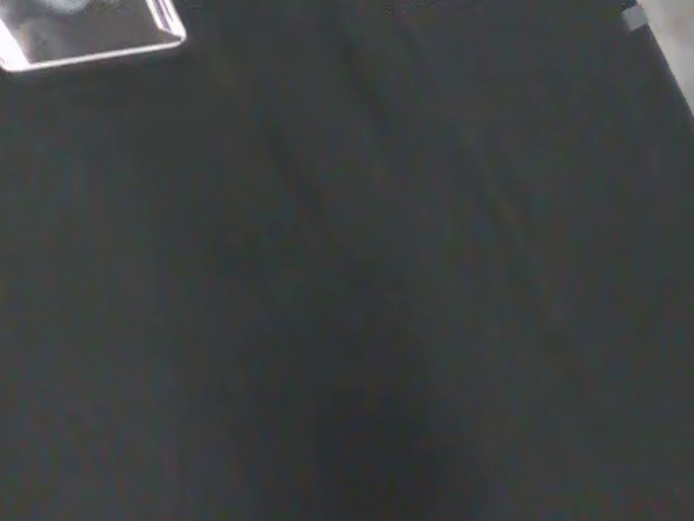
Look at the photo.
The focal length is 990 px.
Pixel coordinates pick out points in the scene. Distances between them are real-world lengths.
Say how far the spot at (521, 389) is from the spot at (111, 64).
10.8 in
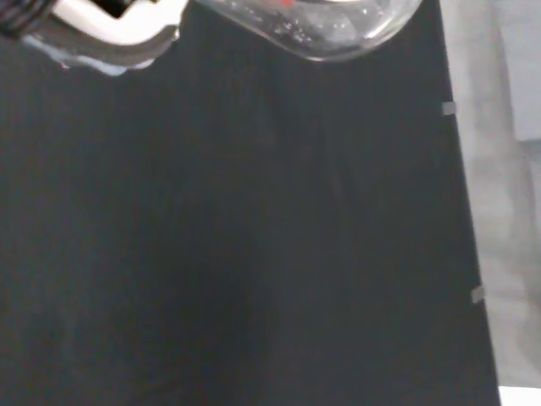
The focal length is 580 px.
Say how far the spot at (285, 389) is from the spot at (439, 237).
13.3 in
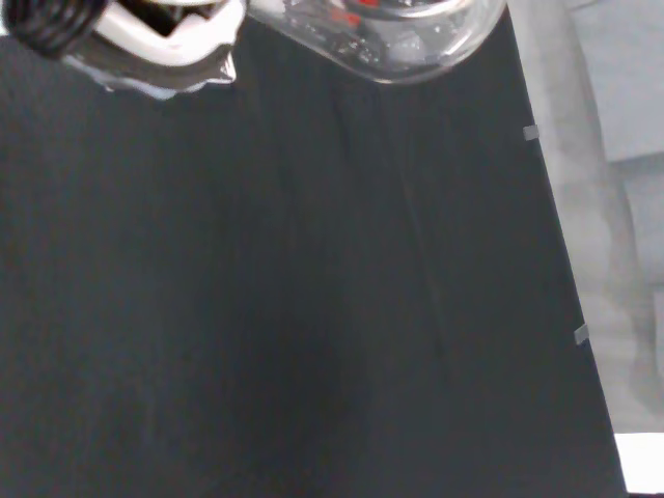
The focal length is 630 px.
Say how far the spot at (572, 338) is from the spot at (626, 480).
8.5 in
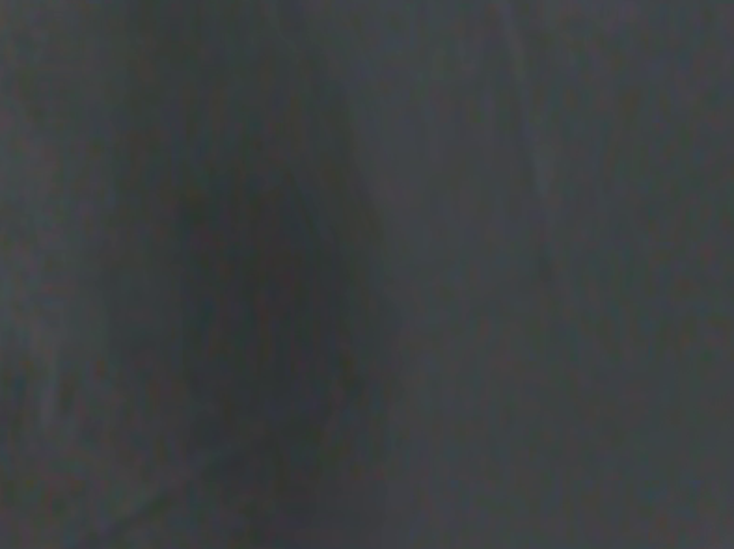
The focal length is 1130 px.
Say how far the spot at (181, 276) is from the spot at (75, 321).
1.9 in
